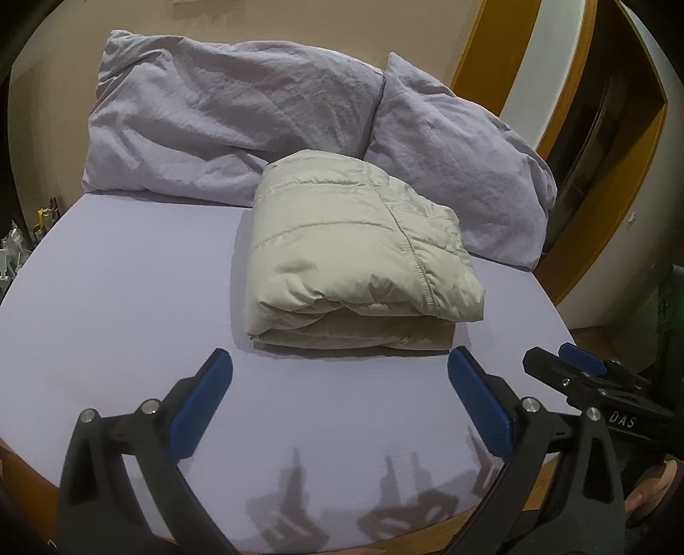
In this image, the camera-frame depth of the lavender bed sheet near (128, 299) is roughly 10.0 in.
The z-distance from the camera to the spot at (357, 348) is 12.2 in.
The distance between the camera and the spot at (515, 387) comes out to 12.4 in.
